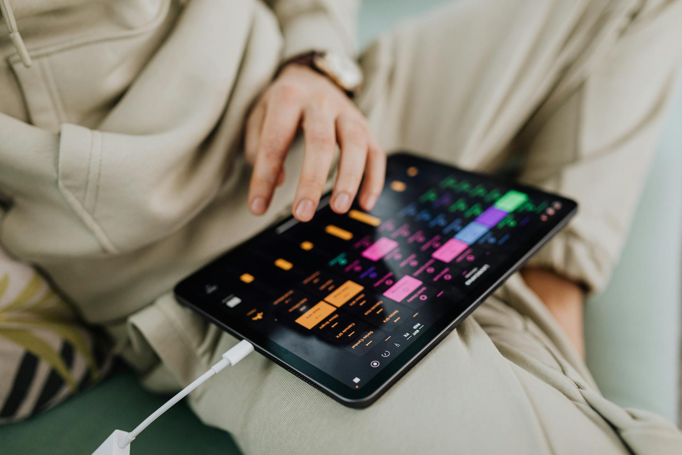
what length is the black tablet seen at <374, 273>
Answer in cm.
22.5
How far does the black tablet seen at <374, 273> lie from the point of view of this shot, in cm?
34.8
